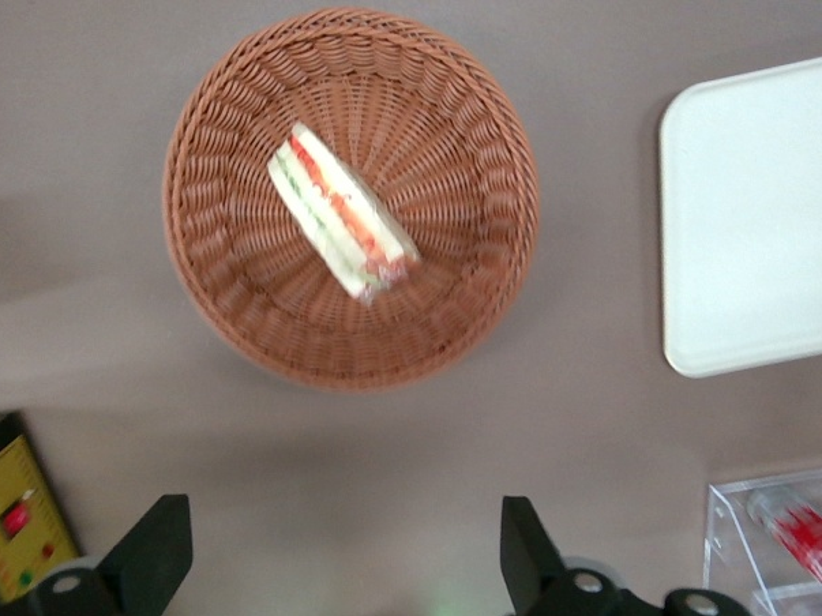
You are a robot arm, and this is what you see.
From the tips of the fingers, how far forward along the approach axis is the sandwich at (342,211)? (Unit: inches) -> The sandwich at (342,211) is 8.9 in ahead.
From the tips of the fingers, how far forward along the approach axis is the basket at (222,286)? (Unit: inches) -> The basket at (222,286) is 11.8 in ahead.
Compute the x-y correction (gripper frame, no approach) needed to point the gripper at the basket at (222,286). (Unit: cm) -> Aligning the claw with the basket at (222,286) in gripper coordinates takes 12.8 cm left and 4.4 cm up.
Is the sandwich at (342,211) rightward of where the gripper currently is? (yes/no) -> no
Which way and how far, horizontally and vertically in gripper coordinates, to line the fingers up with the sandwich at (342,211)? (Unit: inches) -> The gripper should go 0.8 in left and 4.0 in up.
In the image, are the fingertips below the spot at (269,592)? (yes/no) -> No.
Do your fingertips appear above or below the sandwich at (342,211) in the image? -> In the image, the fingertips are below the sandwich at (342,211).
